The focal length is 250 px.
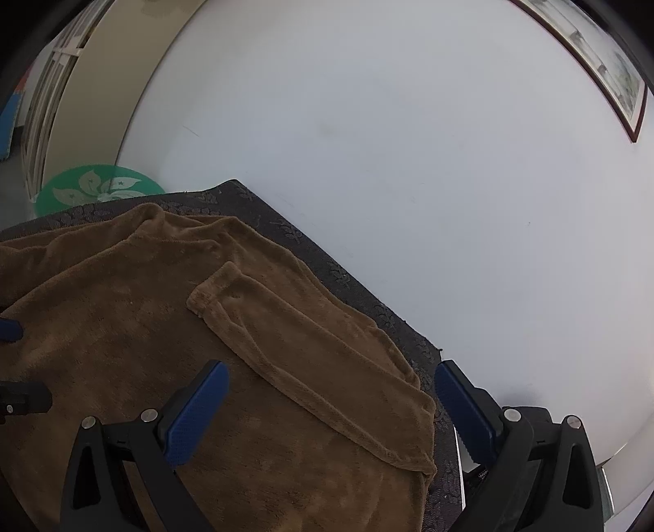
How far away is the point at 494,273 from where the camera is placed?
0.58 metres

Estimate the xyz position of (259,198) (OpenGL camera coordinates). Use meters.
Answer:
(-0.184, 0.232, -0.616)

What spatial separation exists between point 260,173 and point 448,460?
2.519 ft

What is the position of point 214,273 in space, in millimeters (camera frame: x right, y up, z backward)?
(-146, 16, -299)

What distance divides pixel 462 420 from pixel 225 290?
29.0 centimetres

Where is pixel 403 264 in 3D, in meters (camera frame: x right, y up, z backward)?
(0.189, 0.056, -0.624)

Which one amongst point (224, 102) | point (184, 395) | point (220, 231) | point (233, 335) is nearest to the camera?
point (184, 395)

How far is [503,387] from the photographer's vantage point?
712mm

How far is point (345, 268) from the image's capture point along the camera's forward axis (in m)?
0.66

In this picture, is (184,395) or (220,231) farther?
(220,231)

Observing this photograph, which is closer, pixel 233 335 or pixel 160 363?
pixel 160 363

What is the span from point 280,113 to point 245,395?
2.084 feet

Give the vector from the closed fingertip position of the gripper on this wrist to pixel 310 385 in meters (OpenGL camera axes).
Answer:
(-0.023, -0.077, -0.143)

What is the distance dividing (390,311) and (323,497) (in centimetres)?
53.3

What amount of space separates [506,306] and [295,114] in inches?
30.95

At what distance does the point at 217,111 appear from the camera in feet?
1.81

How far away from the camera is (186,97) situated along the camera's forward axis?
1.782ft

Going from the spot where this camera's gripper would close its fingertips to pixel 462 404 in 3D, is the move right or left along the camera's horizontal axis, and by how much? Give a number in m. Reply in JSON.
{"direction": "right", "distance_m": 0.049}

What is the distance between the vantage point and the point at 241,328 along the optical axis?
25.7 centimetres

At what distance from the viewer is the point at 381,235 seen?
1.995 feet

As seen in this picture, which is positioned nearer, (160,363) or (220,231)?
(160,363)

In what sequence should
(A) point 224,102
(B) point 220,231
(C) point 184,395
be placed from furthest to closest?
1. (A) point 224,102
2. (B) point 220,231
3. (C) point 184,395

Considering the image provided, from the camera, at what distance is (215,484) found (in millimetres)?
133

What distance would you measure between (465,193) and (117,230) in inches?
26.82

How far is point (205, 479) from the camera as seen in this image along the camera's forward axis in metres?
0.13

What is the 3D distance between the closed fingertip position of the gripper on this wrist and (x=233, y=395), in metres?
0.14

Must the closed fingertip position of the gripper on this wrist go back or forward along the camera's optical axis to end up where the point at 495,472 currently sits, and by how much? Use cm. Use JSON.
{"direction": "back", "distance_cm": 8.9}
